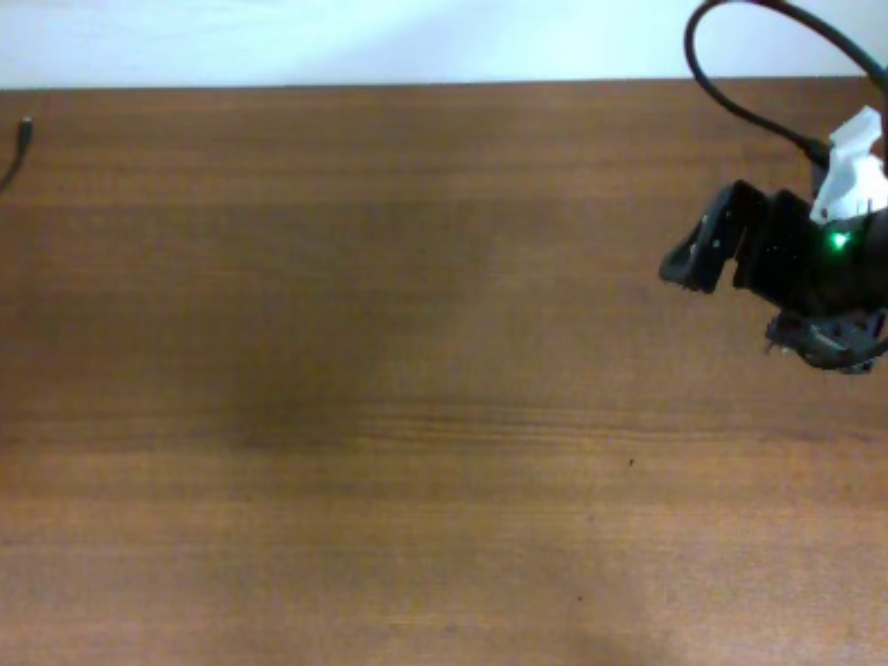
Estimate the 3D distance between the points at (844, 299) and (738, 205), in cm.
8.7
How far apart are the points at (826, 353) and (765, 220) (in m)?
0.097
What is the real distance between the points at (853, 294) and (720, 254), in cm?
8.0
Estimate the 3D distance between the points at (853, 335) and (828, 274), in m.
0.062
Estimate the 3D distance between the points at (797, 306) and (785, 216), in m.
0.053
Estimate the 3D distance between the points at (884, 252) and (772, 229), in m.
0.075
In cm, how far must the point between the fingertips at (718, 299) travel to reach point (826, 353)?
9.2
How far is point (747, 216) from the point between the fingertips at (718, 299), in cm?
9.5
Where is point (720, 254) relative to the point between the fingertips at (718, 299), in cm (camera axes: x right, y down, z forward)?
-3.0, -1.8, -8.9
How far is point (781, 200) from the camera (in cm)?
60.4
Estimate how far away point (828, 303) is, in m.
0.586
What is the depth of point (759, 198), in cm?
62.4
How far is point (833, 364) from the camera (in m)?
0.647
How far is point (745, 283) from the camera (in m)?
0.595
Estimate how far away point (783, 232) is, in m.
0.603
